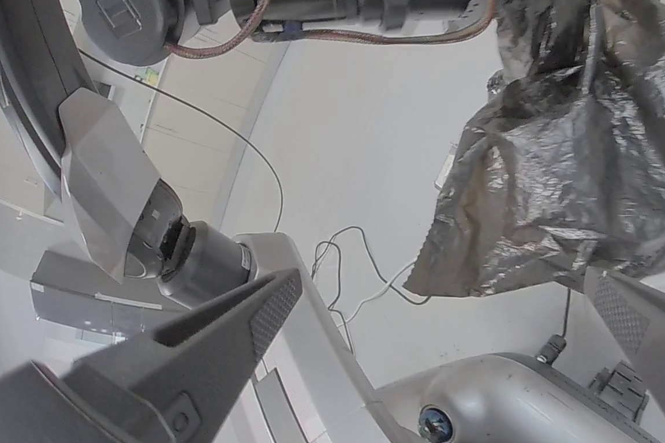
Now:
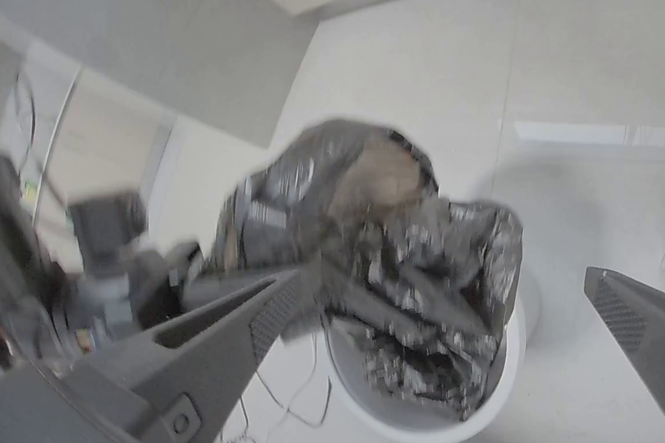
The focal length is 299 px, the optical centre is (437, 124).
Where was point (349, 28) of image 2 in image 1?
out of view
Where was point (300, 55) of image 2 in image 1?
out of view
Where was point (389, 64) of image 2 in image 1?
out of view
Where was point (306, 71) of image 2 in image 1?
out of view
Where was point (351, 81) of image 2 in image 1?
out of view
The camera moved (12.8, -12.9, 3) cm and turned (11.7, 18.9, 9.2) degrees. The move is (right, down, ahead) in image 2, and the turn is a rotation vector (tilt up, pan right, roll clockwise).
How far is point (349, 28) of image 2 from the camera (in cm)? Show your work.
Match in image 1: out of view, so can't triangulate
Depth by eye ≈ 94.5 cm
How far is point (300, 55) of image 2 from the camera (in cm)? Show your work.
Match in image 1: out of view, so can't triangulate
Depth by eye ≈ 101.1 cm
